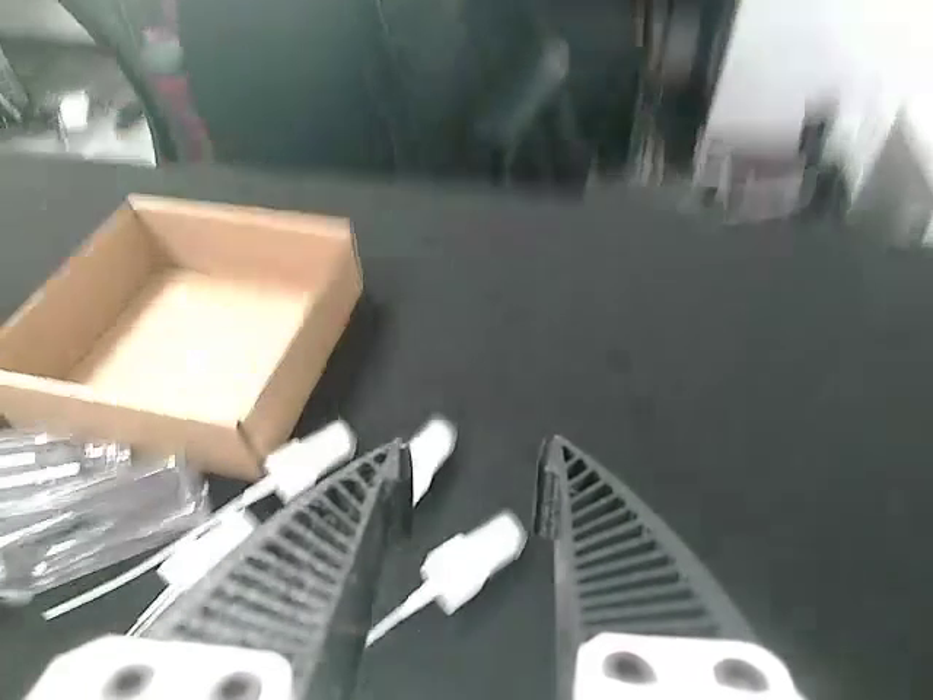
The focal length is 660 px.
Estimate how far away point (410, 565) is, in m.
0.299
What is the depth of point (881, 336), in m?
0.361
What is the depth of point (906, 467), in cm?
31.2
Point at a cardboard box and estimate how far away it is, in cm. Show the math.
Position in the image: (182, 334)
Edges: (40, 289), (326, 357)
Apparent span = sqrt((326 - 40)^2 + (357 - 289)^2) = 294 px
Real span: about 16.0 cm
Depth = focal length * real span / apparent span = 660 * 16.0 / 294 = 35.9 cm
